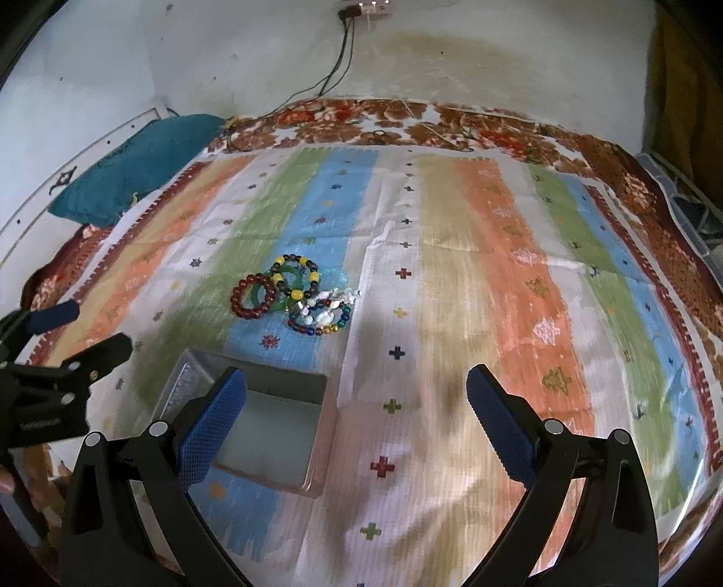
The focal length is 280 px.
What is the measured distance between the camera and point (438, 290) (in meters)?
0.330

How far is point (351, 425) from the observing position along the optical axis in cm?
23.1

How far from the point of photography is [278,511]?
0.565 feet

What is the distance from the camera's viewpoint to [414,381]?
25.3 cm

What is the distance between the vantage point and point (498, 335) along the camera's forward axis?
0.286 meters

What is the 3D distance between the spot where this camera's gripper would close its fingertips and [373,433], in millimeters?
125

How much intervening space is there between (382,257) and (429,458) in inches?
10.08

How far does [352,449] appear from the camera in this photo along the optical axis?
0.213m

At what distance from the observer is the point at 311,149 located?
2.188 feet

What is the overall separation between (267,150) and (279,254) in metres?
0.497

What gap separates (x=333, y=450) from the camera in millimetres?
214

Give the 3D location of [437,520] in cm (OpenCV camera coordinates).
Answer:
(6.2, 18.3, 16.4)

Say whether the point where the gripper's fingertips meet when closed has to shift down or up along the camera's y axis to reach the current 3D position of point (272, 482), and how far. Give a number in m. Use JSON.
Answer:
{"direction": "down", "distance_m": 0.089}

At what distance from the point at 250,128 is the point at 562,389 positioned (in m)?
1.091

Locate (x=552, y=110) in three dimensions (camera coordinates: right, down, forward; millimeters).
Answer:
(690, -666, 649)

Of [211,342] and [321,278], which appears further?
[321,278]

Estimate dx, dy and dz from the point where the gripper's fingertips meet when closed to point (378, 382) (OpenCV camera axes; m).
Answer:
(0.016, 0.047, 0.129)

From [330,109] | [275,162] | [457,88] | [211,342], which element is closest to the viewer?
[211,342]

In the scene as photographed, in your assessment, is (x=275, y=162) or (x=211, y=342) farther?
(x=275, y=162)

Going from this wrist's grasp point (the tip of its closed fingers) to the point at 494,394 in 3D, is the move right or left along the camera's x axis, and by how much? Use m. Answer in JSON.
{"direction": "right", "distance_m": 0.047}

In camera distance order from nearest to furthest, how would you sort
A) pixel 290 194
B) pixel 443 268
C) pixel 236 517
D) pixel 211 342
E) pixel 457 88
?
pixel 236 517
pixel 211 342
pixel 443 268
pixel 290 194
pixel 457 88

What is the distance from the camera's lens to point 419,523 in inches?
6.43

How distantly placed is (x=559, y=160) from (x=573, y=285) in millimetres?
548

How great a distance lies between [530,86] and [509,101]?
0.109m

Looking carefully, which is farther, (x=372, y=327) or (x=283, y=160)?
(x=283, y=160)

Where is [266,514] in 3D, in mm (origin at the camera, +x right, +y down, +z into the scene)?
(-79, 184, 169)

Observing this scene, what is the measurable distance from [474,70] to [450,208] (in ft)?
2.171
